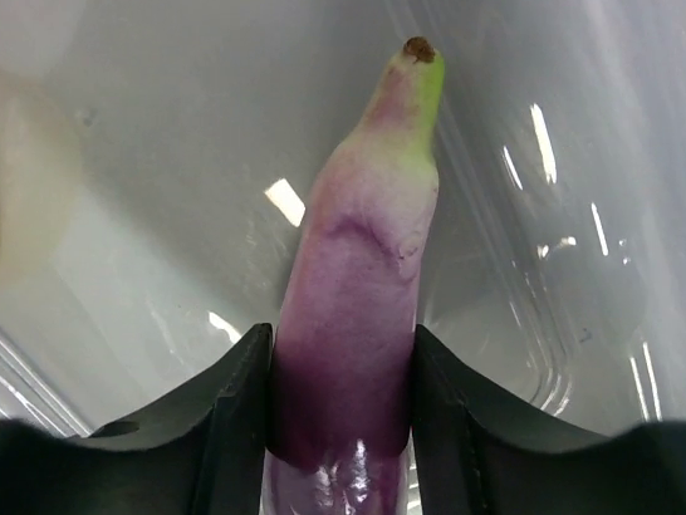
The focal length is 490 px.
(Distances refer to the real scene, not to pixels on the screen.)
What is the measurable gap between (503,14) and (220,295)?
0.113 metres

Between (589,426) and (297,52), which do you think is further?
(589,426)

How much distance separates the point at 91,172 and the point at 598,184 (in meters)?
0.142

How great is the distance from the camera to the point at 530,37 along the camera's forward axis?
11.2cm

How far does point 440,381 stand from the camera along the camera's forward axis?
9.9cm

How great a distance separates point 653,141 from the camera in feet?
0.388

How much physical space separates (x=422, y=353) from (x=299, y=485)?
1.76 inches

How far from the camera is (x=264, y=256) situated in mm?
151

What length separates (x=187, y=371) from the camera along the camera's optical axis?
179 millimetres

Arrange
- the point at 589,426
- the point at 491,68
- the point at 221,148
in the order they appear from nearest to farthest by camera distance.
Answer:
the point at 491,68
the point at 221,148
the point at 589,426

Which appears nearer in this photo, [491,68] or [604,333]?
[491,68]

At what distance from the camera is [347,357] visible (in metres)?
0.114

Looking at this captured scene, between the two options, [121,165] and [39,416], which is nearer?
[121,165]

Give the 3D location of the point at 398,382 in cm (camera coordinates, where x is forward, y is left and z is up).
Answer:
(12.0, -1.4, -3.1)

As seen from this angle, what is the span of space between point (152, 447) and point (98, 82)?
0.366 ft

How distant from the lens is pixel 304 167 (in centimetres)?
13.6

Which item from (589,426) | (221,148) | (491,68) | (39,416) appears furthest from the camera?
(39,416)

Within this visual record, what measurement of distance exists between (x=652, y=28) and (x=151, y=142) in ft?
0.417

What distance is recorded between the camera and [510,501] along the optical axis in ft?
0.187

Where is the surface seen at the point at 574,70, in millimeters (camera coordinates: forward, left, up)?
(114, -54, 43)

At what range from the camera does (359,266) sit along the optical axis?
11.1 cm

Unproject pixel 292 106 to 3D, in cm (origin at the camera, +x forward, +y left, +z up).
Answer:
(12.9, 1.3, 3.9)
